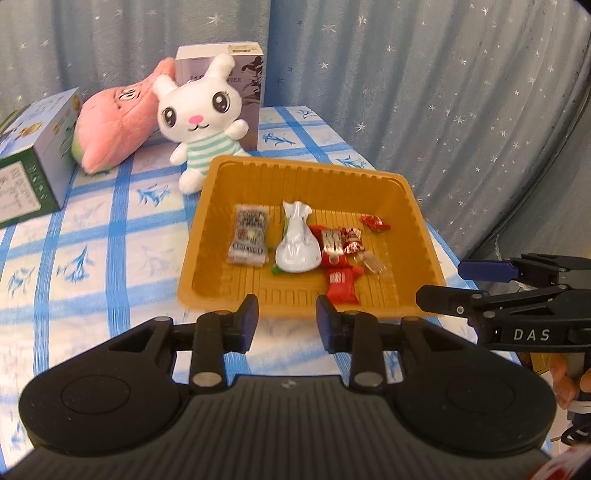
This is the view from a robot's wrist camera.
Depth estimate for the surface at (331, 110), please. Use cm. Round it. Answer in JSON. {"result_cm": 66}
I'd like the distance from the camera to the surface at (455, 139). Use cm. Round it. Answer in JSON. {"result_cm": 78}
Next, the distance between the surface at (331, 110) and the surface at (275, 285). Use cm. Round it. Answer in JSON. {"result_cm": 53}
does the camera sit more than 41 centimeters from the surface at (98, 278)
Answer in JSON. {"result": false}
